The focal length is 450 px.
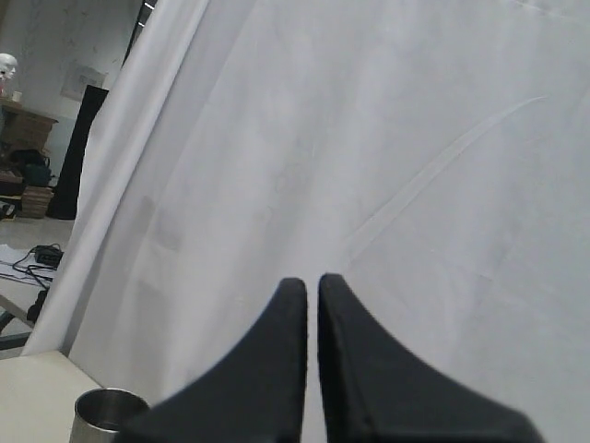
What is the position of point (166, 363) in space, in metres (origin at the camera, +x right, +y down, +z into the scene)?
(-0.225, 0.283, 0.809)

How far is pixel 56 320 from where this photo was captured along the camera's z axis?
0.926m

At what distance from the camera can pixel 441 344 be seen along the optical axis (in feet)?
1.830

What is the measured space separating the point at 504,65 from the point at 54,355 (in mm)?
964

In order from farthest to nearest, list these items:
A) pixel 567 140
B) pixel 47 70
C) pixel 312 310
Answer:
pixel 47 70 → pixel 312 310 → pixel 567 140

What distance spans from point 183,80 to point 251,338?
81.7 cm

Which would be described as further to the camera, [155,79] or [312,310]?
[155,79]

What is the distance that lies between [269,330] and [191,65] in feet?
2.674

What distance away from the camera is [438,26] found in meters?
0.605

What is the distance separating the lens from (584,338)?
48.7cm

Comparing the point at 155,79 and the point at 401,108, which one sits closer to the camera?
the point at 401,108

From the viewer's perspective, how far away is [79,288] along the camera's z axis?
0.926 metres

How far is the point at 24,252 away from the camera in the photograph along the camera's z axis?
1495 mm

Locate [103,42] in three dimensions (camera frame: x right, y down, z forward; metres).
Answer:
(-2.142, -1.799, 5.168)

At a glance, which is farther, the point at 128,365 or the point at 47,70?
the point at 47,70

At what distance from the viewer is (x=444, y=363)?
553mm

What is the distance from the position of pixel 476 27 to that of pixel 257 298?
489 millimetres

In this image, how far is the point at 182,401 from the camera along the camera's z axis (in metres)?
0.062

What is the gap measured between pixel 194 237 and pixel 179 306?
12.6cm

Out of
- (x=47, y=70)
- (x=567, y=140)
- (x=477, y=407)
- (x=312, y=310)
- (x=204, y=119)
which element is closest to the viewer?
(x=477, y=407)

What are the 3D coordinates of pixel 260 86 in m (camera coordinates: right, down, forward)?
(-0.055, -0.191, 0.748)

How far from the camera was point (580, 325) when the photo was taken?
489mm

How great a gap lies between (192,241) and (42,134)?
17.372 ft
